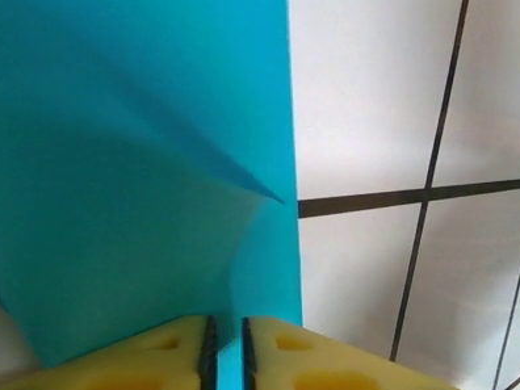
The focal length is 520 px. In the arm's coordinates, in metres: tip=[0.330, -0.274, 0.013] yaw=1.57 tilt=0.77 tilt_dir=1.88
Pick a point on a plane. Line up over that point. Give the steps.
Plane: at (92, 95)
Going straight down, the gripper lands at: (224, 336)
Offset right in the picture ≈ -0.022 m
Offset up in the picture ≈ 0.046 m
Picture right, in the arm's axes = (cos(yaw), sin(yaw)) = (cos(1.57), sin(1.57)) = (0.001, 1.000)
Picture up, in the arm's axes = (-sin(yaw), cos(yaw)) = (-1.000, 0.001)
Move = offset right × picture right + offset up × picture up = -0.022 × (0.001, 1.000) + 0.046 × (-1.000, 0.001) = (-0.046, -0.022) m
Goal = tip + move = (0.330, -0.274) + (-0.046, -0.022) = (0.284, -0.296) m
Distance to move = √((-0.046)² + (-0.022)²) = 0.051 m
Lined up already (within 0.02 m)? 0.051 ≥ 0.02, so no
